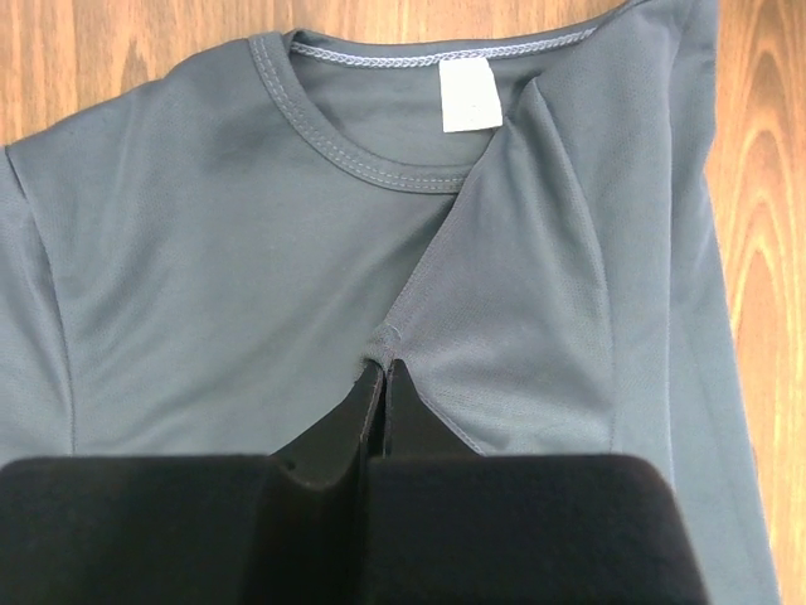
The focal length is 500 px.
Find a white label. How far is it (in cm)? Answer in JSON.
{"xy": [471, 103], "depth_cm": 21.4}
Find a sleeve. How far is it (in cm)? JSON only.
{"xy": [34, 372], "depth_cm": 20.6}
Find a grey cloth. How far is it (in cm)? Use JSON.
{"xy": [247, 227], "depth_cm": 21.1}
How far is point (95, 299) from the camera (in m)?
0.206
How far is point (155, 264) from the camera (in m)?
0.208
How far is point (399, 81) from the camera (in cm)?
21.4
